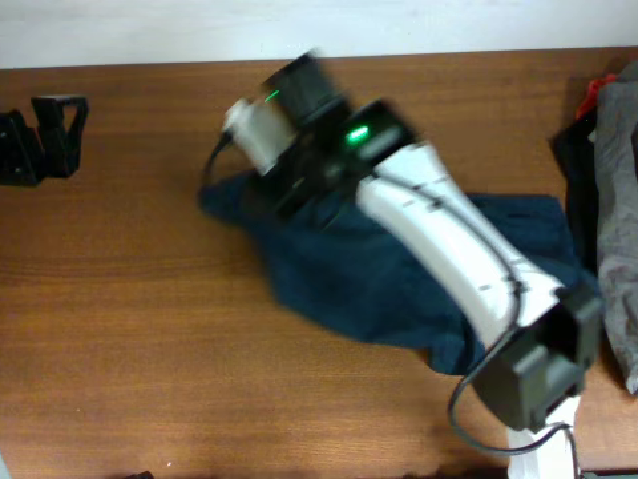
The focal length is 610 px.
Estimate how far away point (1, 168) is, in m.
0.503
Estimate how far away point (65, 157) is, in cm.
51.3
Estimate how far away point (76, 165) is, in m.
0.527
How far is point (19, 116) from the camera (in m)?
0.484
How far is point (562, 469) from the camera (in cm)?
62.2
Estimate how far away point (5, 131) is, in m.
0.483
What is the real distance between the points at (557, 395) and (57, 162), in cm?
46.7
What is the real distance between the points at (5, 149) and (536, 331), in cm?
47.1
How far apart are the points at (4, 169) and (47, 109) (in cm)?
6.4
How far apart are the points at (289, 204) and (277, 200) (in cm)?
1.6
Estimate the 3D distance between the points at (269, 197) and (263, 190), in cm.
0.9
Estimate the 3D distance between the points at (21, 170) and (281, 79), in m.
0.240
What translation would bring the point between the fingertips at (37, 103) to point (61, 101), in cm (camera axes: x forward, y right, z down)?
-6.8, 5.1, 1.4
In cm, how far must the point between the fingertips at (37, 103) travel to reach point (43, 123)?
9.3
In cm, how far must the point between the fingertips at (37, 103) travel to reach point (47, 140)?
9.8
